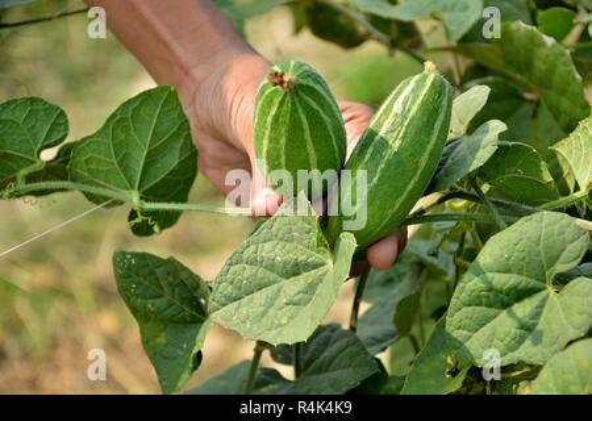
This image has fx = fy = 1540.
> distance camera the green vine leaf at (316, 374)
approx. 842 mm
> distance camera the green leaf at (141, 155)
approx. 825 mm
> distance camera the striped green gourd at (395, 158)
approx. 709 mm
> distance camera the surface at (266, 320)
approx. 697 mm
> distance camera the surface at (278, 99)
approx. 699 mm
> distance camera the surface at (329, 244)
approx. 732 mm
